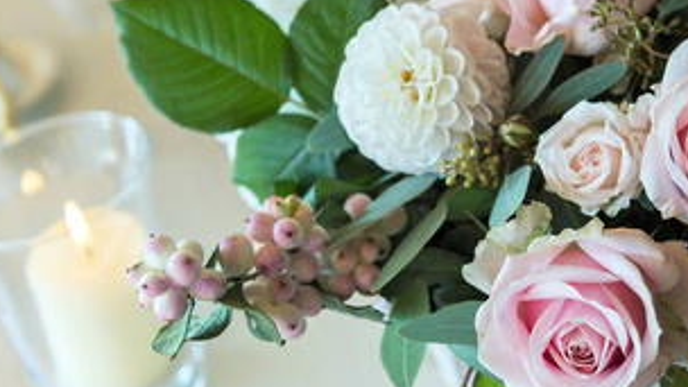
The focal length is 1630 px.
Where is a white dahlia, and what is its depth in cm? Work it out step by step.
Position in the image: (419, 87)
Opposite edges: (349, 132), (492, 41)
Size in the image = sqrt((492 - 349)^2 + (132 - 41)^2) = 169 px
Actual size: about 5.7 cm
Depth = focal length * actual size / size in the image = 1630 * 5.7 / 169 = 55.0 cm
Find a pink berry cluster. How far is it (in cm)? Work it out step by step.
Position in the image: (270, 263)
Opposite edges: (132, 284), (406, 225)
Size in the image = sqrt((406 - 132)^2 + (284 - 225)^2) = 280 px
Actual size: about 9.3 cm
Depth = focal length * actual size / size in the image = 1630 * 9.3 / 280 = 54.1 cm
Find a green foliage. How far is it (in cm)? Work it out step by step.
Position in the image: (204, 55)
Opposite edges: (112, 5), (286, 98)
Size in the image = sqrt((286 - 112)^2 + (98 - 5)^2) = 197 px
Actual size: about 7.4 cm
Depth = focal length * actual size / size in the image = 1630 * 7.4 / 197 = 61.2 cm
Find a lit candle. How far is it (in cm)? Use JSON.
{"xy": [93, 306], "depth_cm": 66.5}
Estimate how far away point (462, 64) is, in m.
0.547
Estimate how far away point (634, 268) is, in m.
0.490
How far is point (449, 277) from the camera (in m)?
0.583
